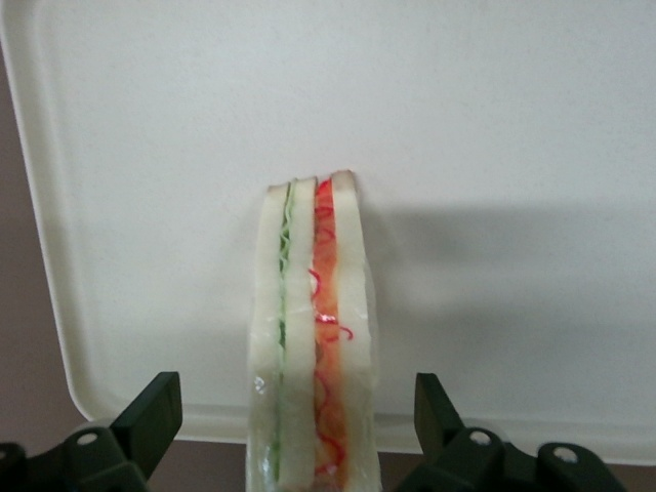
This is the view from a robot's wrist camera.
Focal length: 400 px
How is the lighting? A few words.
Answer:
Dim, with a soft shadow
Between the spot at (x=367, y=372) and the tray floor seen at (x=492, y=153), what's the distance? No need to be exact.
Answer:
13 cm or so.
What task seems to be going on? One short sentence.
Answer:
The gripper seems to be picking up or placing a wrapped sandwich at a white tray.
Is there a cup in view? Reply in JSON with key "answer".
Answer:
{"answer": "no"}
